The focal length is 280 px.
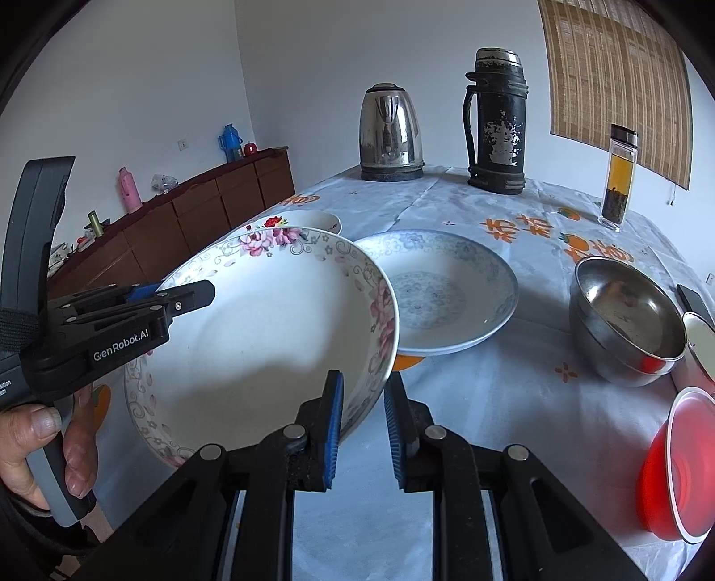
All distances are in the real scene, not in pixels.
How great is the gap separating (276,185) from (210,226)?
2.501ft

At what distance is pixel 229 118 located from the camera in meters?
1.929

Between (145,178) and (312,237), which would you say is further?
(145,178)

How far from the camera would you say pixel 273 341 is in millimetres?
172

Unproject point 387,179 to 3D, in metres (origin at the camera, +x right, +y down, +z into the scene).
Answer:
(0.063, -0.299, 0.593)

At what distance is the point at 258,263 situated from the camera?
0.197 meters

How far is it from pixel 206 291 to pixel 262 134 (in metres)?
2.772

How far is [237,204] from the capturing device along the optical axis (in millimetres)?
1930

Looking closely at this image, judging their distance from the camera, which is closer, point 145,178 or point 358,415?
point 358,415

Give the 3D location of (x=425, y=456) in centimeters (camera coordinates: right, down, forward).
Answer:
(1.9, 4.4, 7.1)

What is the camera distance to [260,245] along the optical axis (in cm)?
19.5

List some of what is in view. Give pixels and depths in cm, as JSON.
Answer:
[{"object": "blue-patterned plate", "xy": [447, 291], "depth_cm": 25.2}]

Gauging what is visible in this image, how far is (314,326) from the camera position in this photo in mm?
176

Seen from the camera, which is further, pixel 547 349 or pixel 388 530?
pixel 547 349

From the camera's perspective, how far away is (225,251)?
0.189 m

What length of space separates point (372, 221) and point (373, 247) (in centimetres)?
13.5

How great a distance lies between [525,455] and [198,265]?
0.729ft

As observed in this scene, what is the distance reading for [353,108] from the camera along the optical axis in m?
1.675
